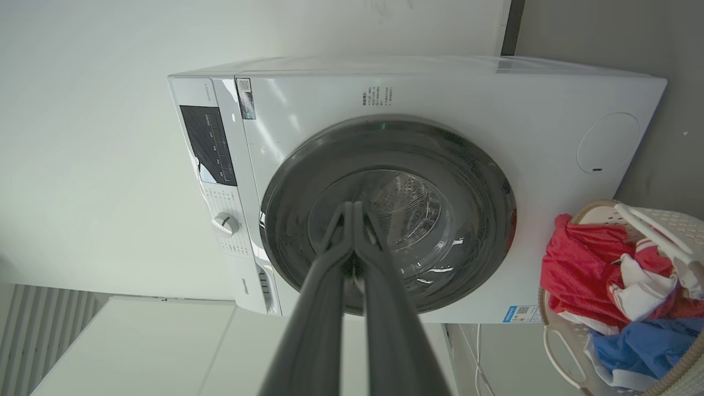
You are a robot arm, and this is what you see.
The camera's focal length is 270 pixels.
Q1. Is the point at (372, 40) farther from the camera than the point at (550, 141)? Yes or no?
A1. yes

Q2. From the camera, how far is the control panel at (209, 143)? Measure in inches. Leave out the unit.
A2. 19.3

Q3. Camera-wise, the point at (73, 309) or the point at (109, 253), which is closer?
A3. point at (109, 253)

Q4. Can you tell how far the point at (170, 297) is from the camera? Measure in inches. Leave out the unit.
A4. 65.1

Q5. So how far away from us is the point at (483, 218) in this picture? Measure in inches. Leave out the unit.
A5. 19.1

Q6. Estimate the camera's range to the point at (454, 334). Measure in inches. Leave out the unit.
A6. 55.7

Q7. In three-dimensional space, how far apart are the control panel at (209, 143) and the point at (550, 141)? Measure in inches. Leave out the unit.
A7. 23.5

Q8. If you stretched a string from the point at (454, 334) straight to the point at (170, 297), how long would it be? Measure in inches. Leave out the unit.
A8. 65.8

